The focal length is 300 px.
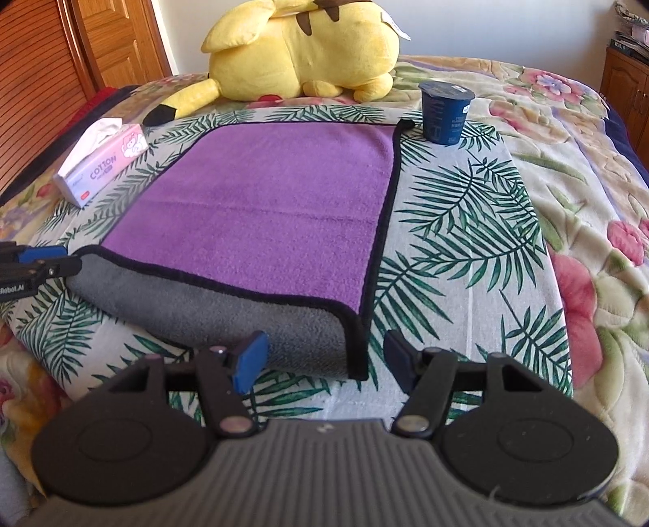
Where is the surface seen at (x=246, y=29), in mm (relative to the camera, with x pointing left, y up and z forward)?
(142, 419, 398)

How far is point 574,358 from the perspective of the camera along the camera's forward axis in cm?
16.0

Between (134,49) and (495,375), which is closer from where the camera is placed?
(495,375)

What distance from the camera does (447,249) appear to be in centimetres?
21.8

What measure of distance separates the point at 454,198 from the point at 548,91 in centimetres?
60.3

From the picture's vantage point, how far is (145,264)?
221 millimetres

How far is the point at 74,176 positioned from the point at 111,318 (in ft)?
0.84

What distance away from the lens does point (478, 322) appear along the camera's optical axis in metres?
0.18

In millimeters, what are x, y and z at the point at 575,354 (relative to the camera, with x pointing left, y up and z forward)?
(-191, -68, 162)

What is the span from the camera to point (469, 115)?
0.41 m

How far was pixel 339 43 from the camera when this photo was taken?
40.9 cm

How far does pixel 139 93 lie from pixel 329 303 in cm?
91.4

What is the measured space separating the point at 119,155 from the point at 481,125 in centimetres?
53.4

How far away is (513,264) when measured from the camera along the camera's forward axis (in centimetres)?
20.3

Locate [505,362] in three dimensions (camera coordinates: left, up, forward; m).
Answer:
(-0.055, -0.030, 0.078)

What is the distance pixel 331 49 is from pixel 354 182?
1.085 feet

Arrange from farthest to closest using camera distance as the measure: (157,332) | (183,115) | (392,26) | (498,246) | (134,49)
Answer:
(134,49) → (183,115) → (392,26) → (498,246) → (157,332)

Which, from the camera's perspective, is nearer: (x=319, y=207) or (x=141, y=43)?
(x=319, y=207)

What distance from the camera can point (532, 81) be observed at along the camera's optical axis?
1.661ft

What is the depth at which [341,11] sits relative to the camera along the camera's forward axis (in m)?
0.38

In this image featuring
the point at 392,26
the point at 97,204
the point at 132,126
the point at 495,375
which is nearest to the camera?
the point at 495,375

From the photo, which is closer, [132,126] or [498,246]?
[498,246]

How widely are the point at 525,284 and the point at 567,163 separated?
291 millimetres
